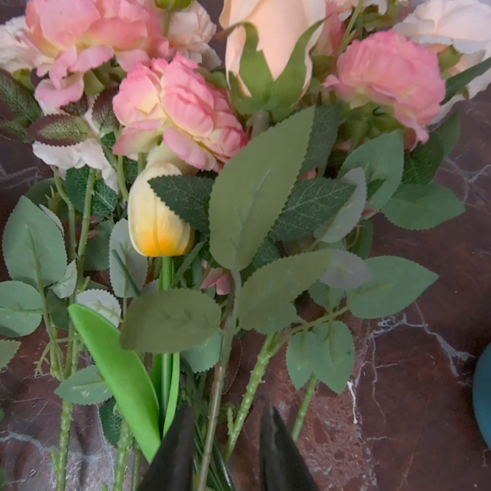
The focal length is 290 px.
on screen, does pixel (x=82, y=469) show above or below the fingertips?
below
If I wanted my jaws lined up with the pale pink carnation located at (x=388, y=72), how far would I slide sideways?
8.7 centimeters right
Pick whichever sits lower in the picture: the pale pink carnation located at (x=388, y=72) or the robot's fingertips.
the robot's fingertips
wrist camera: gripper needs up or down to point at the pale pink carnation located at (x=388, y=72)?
up
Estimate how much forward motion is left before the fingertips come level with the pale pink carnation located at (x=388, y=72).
about 11.6 centimeters
